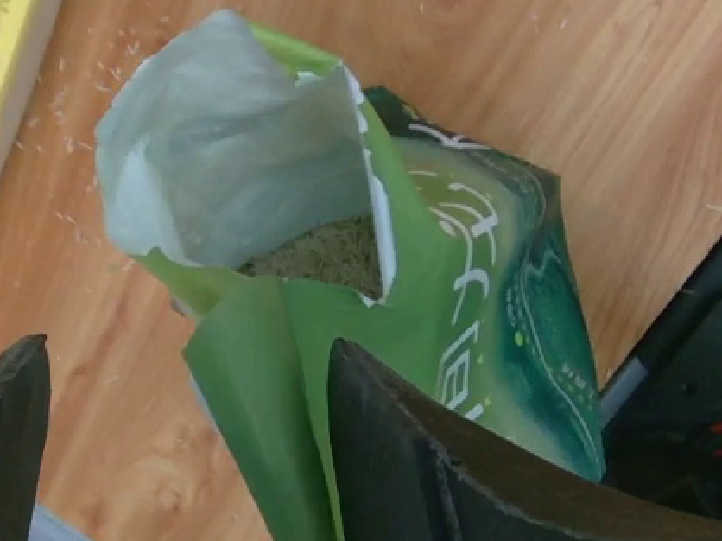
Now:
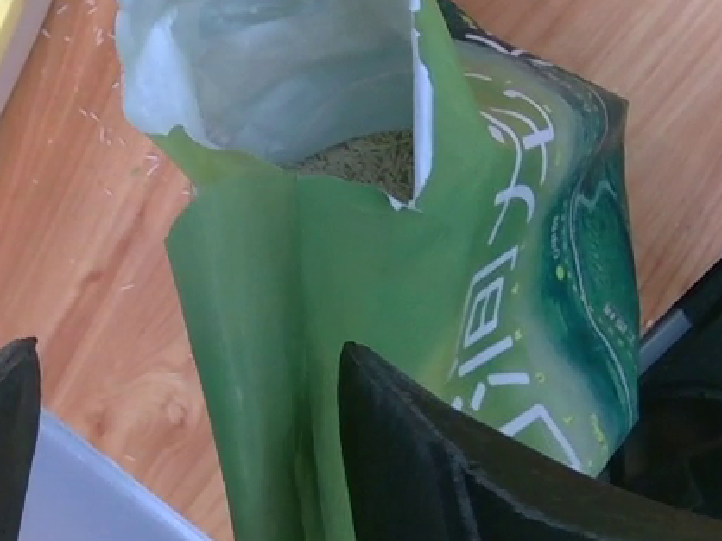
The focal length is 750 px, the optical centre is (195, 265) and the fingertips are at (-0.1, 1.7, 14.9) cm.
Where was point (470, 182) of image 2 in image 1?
[431, 273]
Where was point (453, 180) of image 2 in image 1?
[415, 273]
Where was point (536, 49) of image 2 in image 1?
[474, 132]
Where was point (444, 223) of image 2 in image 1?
[412, 313]
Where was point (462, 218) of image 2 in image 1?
[427, 306]
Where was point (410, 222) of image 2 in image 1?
[382, 315]
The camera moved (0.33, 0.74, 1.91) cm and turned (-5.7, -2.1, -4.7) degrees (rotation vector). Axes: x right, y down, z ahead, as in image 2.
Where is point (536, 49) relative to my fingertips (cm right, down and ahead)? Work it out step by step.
In image 1: (474, 132)
Lens distortion: small, but there's too little parallax to triangulate reliably
Depth: about 33.6 cm
Right of the camera: about 15.4 cm
Down from the camera: about -9.8 cm
From the fingertips = (right, down, depth) - fingertips = (15.4, -9.8, 33.6) - (-0.1, 1.7, 14.9) = (15.5, -11.5, 18.7) cm
If I closed now, would that point be between the fingertips? no
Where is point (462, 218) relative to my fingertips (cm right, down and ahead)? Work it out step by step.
In image 1: (427, 306)
Lens distortion: small
Corrected for the turn = (427, 306) rotated by (5.7, 2.1, 4.7) degrees = (456, 252)
Shift in y = 252 - 218 = 34 px
Pixels from centre = 252 - 265 = -13 px
Depth = (focal length * move down - pixels from centre * move ahead) / shift = (750 * 0.74 - (-13) * 1.91) / 34 = (555 - (-24.83)) / 34 = 579.83 / 34 = 17.1 cm
Right of the camera = (x - centre x) * depth / focal length = (462 - 195) * 17.1 / 750 = 6.1 cm
Down from the camera = (y - centre y) * depth / focal length = (218 - 265) * 17.1 / 750 = -1.1 cm
From the fingertips = (right, down, depth) - fingertips = (6.1, -1.1, 17.1) - (-0.1, 1.7, 14.9) = (6.2, -2.8, 2.2) cm
If I closed now, would that point be between the fingertips? no
